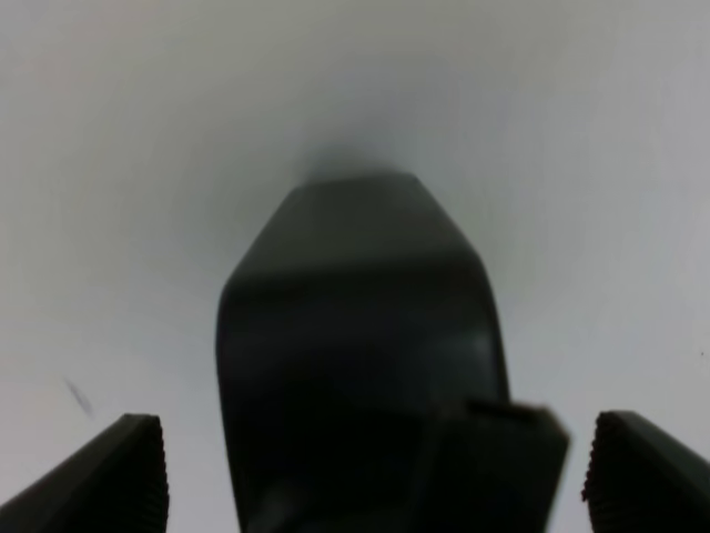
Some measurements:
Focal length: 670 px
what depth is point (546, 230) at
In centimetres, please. Roughly 18.1 centimetres
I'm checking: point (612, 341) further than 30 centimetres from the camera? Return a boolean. False
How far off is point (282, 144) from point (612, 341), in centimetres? Roughly 10.6 centimetres
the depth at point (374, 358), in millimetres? Roughly 95 millimetres
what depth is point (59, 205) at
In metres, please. Roughly 0.178 metres
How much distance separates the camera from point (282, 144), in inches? Roughly 6.9 inches
